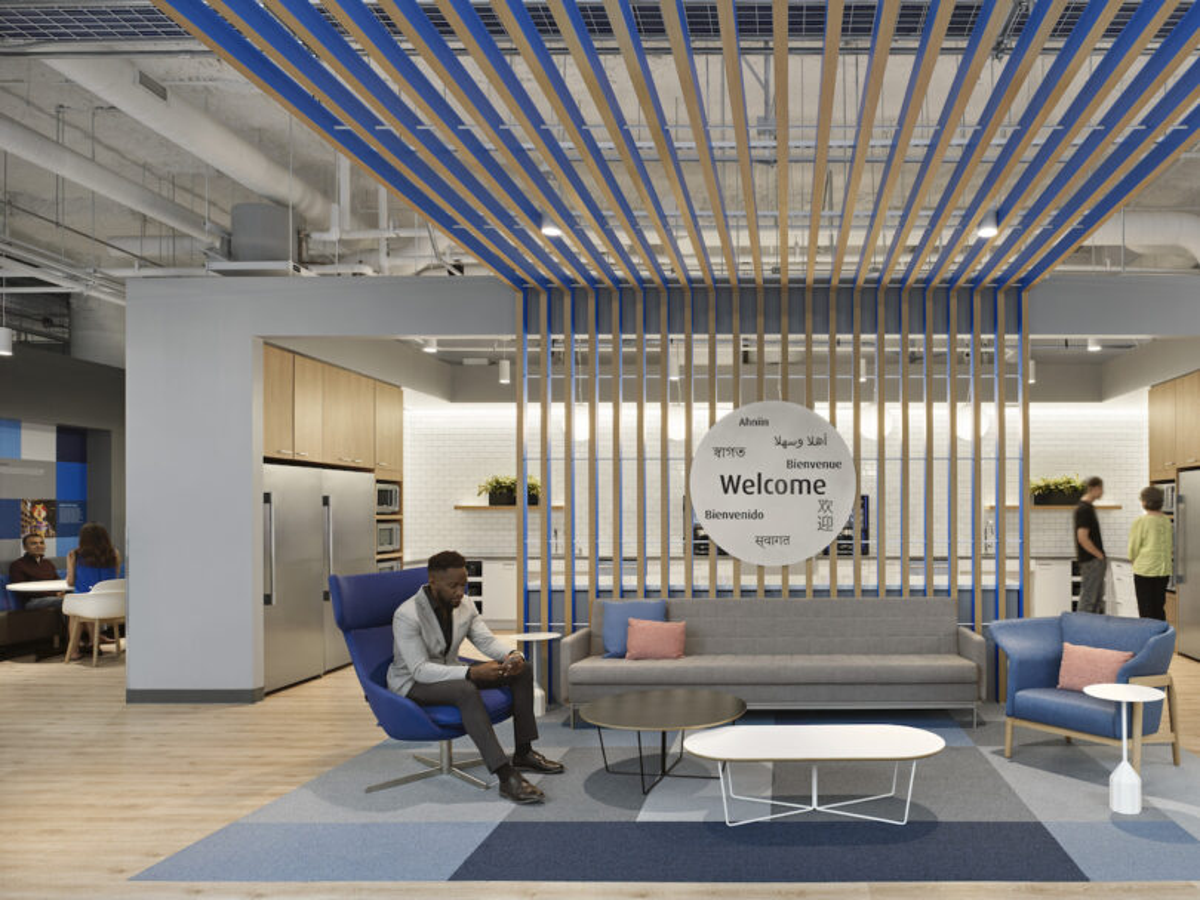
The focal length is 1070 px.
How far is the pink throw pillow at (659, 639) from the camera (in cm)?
682.8
